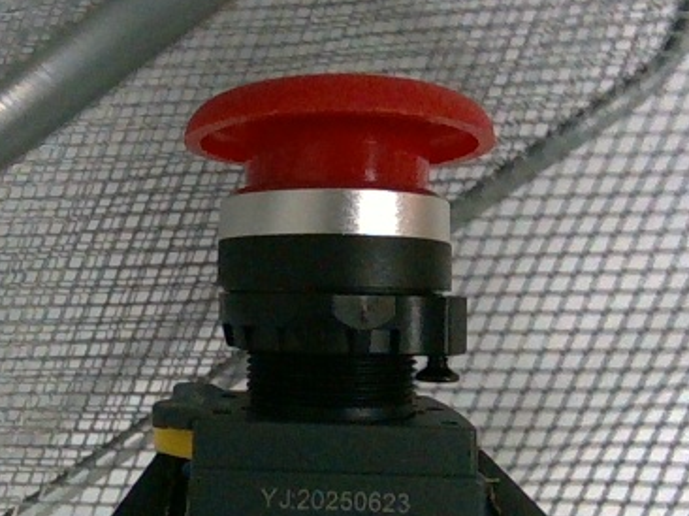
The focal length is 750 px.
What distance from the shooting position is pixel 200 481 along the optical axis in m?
0.08

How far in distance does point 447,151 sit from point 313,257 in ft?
0.07

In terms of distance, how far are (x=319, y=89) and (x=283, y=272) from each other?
1.9cm

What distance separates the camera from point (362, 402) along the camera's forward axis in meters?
0.08

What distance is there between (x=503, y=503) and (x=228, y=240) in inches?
1.67

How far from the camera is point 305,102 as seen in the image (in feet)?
0.26

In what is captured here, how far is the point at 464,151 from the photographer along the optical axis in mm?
90

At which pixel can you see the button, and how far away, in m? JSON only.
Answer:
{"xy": [337, 153], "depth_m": 0.082}

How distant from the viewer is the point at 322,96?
7.8cm

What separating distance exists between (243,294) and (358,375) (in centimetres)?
1.5

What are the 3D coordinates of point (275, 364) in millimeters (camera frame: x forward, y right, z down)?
(83, -8, 12)

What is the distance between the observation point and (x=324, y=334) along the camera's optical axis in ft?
0.26

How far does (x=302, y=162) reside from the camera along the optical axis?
83 mm

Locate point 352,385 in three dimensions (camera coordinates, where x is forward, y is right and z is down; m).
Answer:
(0.082, 0.001, 0.014)

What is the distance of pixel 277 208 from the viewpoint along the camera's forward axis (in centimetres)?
8.2
